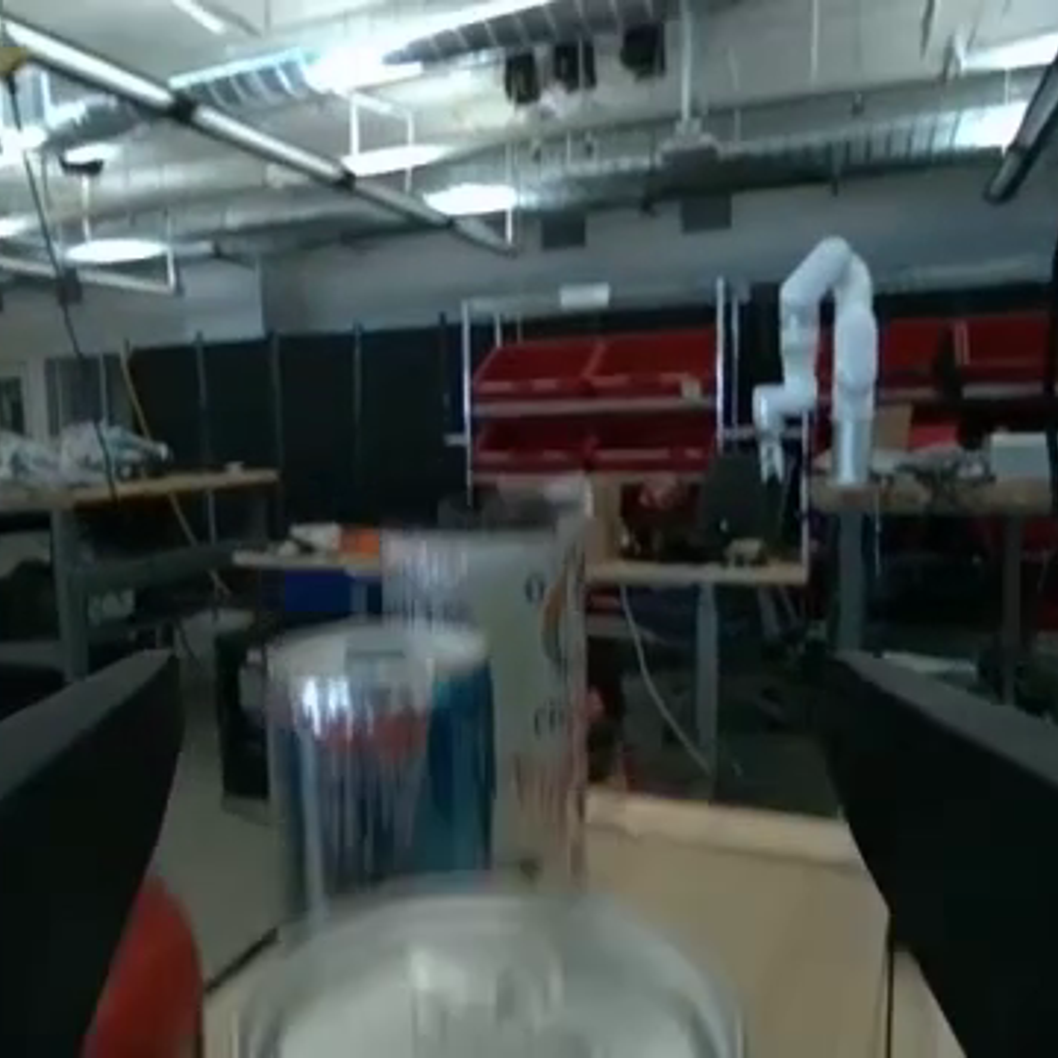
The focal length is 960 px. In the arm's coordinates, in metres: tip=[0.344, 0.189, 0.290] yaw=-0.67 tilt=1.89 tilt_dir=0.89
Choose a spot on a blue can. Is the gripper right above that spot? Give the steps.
Blue can: at (377, 706)
Spot straight below the gripper: (527, 990)
Gap right in the image ≈ -0.022 m
Gap up in the image ≈ 0.092 m
Image right, in the arm's axes = (cos(yaw), sin(yaw)) = (cos(-0.67), sin(-0.67)) = (0.784, -0.621)
Image up, in the arm's axes = (-sin(yaw), cos(yaw)) = (0.621, 0.784)
Move = gap right · image right + gap up · image up = -0.022 · (0.784, -0.621) + 0.092 · (0.621, 0.784) = (0.040, 0.086) m
New position = tip + move = (0.344, 0.189) + (0.040, 0.086) = (0.384, 0.275) m
Length of the move = √(0.040² + 0.086²) = 0.095 m
Lined up (within 0.02 m)? 0.095 ≥ 0.02, so no
